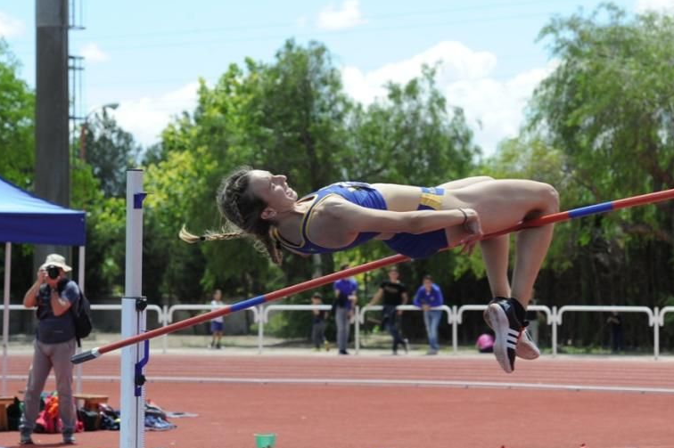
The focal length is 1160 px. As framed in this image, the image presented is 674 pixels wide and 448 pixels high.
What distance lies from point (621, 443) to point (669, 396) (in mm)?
5303

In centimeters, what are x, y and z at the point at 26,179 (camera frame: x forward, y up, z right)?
(3833, 147, -1024)

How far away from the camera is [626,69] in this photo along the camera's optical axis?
23.9 metres

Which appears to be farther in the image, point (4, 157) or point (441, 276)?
point (4, 157)

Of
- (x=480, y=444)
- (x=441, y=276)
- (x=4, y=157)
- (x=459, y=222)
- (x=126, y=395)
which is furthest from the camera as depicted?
(x=4, y=157)

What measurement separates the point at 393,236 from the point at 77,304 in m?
5.63

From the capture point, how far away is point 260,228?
16.8 ft

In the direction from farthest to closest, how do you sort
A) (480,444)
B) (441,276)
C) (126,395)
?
(441,276) > (480,444) > (126,395)

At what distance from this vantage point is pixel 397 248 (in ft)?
16.8

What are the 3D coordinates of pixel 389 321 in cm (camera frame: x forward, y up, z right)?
(1946, -165, 88)

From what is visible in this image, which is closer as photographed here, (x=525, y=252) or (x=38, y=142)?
(x=525, y=252)

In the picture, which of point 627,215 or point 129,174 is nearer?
point 129,174

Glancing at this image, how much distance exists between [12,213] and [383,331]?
47.7 ft

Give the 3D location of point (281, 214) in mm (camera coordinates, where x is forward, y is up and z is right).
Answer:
(5052, 43, -243)

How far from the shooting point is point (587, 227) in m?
25.8

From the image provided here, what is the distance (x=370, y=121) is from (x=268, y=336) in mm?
6204

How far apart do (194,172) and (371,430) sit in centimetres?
2546

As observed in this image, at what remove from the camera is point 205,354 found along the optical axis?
21.0 meters

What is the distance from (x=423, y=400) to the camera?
14.7 metres

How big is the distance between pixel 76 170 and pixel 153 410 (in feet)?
92.3

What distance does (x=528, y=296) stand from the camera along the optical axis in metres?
5.31

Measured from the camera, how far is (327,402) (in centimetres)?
1463

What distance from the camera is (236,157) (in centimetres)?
2962
